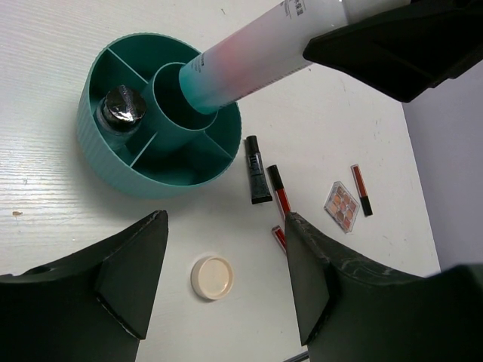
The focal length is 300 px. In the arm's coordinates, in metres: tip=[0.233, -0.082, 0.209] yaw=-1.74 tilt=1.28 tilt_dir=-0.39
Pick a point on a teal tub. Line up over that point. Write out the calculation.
Teal tub: at (113, 162)
Going straight down, the gripper lands at: (115, 249)
Gap right in the picture ~ -0.032 m
Gap up in the picture ~ 0.059 m
Picture right, in the arm's axes = (cos(yaw), sin(yaw)) = (cos(-1.74), sin(-1.74)) = (-0.168, -0.986)
Picture up, in the arm's axes = (-sin(yaw), cos(yaw)) = (0.986, -0.168)
Move = gap right * picture right + gap up * picture up = -0.032 * (-0.168, -0.986) + 0.059 * (0.986, -0.168) = (0.064, 0.022) m
New position = tip + move = (0.233, -0.082) + (0.064, 0.022) = (0.297, -0.060) m
Distance to move = sqrt(0.064**2 + 0.022**2) = 0.068 m
Lined up already (within 0.02 m)? 0.068 >= 0.02, so no
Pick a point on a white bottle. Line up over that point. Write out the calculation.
White bottle: at (241, 72)
Going straight down, the gripper lands at: (115, 249)
Gap right in the picture ~ 0.020 m
Gap up in the picture ~ 0.107 m
Picture right, in the arm's axes = (cos(yaw), sin(yaw)) = (cos(-1.74), sin(-1.74)) = (-0.168, -0.986)
Picture up, in the arm's axes = (-sin(yaw), cos(yaw)) = (0.986, -0.168)
Move = gap right * picture right + gap up * picture up = 0.020 * (-0.168, -0.986) + 0.107 * (0.986, -0.168) = (0.102, -0.038) m
New position = tip + move = (0.233, -0.082) + (0.102, -0.038) = (0.335, -0.120) m
Distance to move = sqrt(0.102**2 + (-0.038)**2) = 0.109 m
Lined up already (within 0.02 m)? 0.109 >= 0.02, so no
